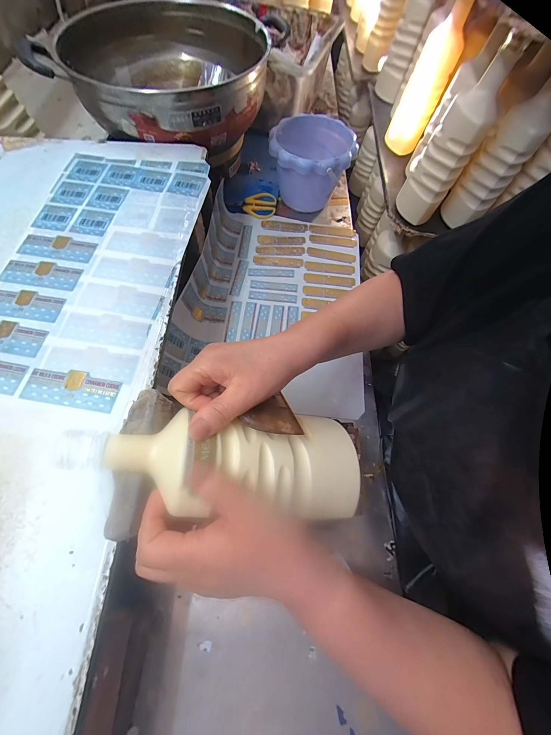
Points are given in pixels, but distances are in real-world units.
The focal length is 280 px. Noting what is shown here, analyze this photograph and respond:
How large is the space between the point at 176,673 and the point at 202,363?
32.9 cm

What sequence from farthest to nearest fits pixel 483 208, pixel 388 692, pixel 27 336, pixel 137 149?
pixel 483 208 → pixel 137 149 → pixel 27 336 → pixel 388 692

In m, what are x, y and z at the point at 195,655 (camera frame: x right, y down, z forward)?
(-0.084, 0.305, 0.297)

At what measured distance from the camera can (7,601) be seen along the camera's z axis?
0.218 m

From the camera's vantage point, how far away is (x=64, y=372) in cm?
29.0

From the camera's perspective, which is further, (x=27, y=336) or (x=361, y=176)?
(x=361, y=176)

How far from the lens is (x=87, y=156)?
42.2 cm

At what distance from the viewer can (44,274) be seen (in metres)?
0.338

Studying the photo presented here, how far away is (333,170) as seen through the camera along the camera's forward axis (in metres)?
0.477

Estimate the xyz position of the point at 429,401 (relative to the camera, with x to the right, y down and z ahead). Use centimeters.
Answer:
(14.7, 3.2, 26.7)

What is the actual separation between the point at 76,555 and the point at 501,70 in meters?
0.748

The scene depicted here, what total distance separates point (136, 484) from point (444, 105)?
2.474 ft

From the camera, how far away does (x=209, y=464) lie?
8.65 inches

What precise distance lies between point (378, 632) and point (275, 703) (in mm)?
197

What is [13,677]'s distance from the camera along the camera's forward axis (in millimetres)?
201

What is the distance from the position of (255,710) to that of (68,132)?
3.431 feet

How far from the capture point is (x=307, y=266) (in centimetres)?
52.5

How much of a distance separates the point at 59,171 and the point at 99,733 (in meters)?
0.626

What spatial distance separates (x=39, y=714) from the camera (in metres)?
0.192

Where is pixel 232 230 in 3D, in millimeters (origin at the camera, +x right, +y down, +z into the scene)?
(-84, -268, 548)

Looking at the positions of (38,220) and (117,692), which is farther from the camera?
(38,220)

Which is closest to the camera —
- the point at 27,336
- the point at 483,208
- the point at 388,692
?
the point at 388,692

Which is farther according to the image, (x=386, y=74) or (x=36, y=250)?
(x=386, y=74)
